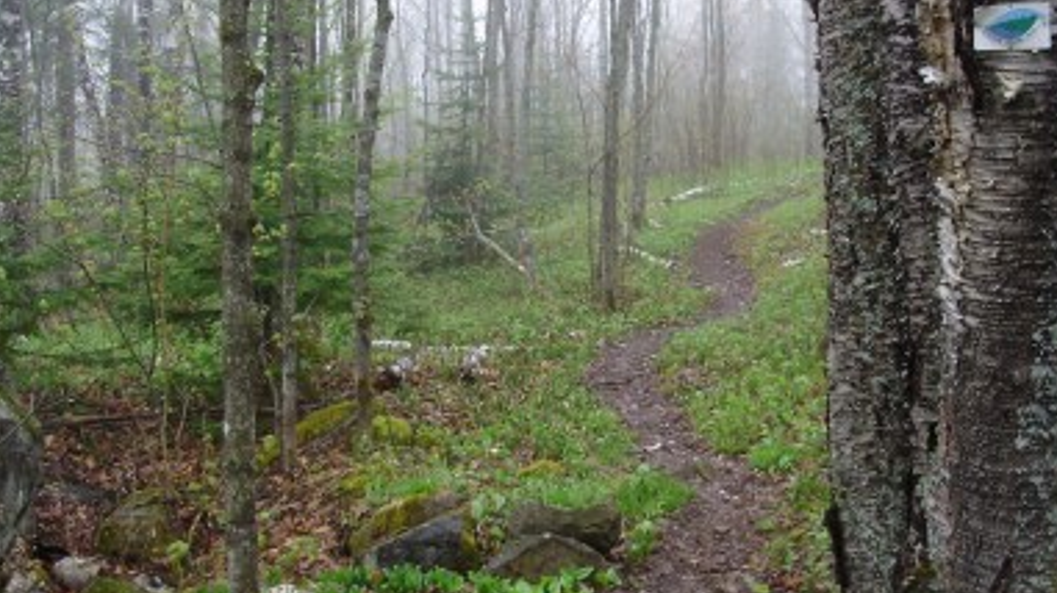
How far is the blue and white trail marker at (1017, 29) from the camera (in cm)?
261.7
